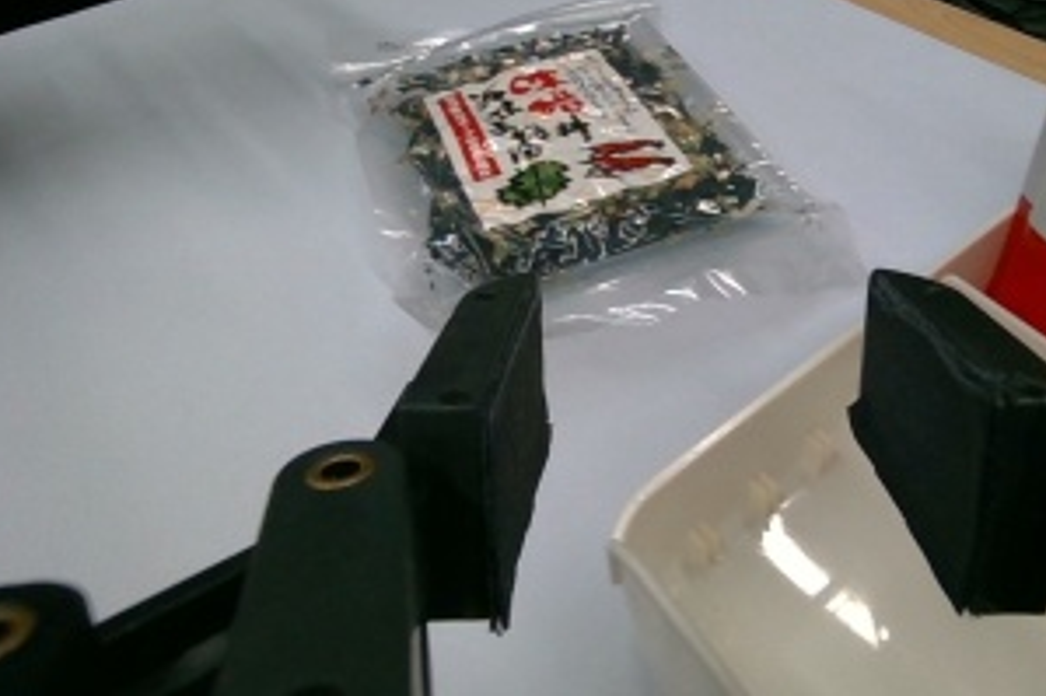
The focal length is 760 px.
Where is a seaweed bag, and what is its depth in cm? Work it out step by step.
Position in the image: (564, 162)
Endpoints: (377, 208), (751, 136)
Apparent span = √((751 − 377)² + (208 − 136)²) = 381 px
Actual span ≈ 17.8 cm
Depth = focal length × actual span / apparent span = 760 × 17.8 / 381 = 35.5 cm
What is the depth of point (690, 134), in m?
0.37
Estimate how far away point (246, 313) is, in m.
0.32
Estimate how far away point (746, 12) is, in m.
0.47
